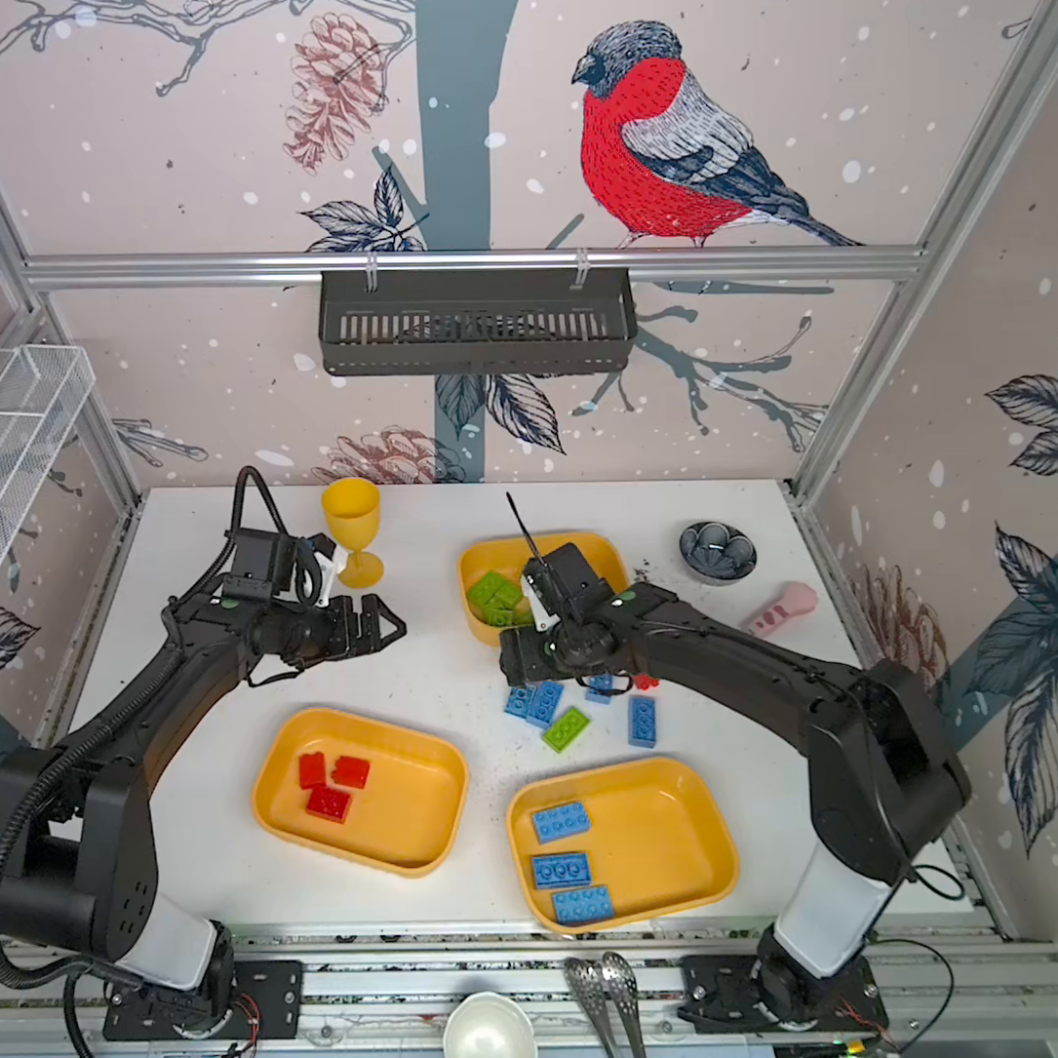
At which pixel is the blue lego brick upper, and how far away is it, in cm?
(574, 868), 81.4 cm
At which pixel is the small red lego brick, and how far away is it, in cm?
(311, 767), 91.0 cm
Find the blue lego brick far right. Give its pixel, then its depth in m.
(642, 709), 0.946 m
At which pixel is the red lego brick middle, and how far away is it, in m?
(350, 771), 0.902 m
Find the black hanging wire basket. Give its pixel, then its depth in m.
(370, 326), 0.972 m
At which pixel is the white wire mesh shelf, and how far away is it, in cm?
(24, 418), 90.9 cm
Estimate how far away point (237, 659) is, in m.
0.617
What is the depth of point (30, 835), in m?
0.478
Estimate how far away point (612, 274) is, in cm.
94.7
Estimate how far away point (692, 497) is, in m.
1.247
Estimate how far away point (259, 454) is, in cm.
124.9
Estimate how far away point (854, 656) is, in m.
1.032
